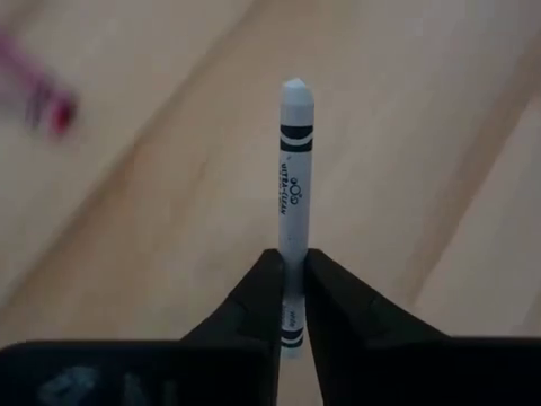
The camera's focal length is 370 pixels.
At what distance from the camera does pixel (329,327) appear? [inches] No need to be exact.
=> 3 inches or so.
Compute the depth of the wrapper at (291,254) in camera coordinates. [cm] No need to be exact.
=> 10 centimeters or so.
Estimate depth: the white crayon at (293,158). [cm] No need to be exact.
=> Its depth is about 9 centimeters.
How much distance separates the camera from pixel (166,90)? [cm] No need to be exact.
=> 16 centimeters from the camera.
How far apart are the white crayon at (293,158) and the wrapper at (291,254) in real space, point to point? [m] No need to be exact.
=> About 0.03 meters apart.
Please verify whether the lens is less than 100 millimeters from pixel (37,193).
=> nope
